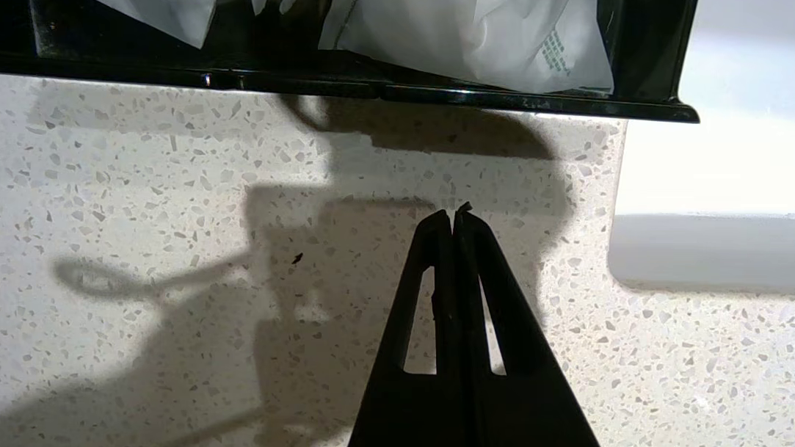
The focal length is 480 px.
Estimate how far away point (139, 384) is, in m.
0.213
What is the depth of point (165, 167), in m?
0.187
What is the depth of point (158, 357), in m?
0.209
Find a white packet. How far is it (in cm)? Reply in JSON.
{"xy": [498, 33], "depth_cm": 13.4}
